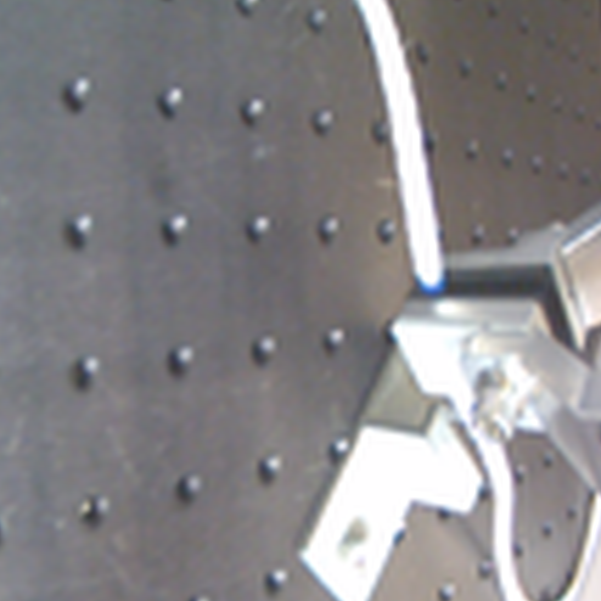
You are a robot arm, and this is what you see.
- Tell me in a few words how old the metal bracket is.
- Can't tell from the photo
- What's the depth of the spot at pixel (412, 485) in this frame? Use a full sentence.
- The distance from the camera to the spot at pixel (412, 485) is 7.1 in.
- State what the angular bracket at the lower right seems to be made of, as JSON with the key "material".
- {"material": "metal"}
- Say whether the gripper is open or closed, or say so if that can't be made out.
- Can't be made out
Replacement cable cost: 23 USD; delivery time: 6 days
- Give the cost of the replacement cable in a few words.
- 23 USD
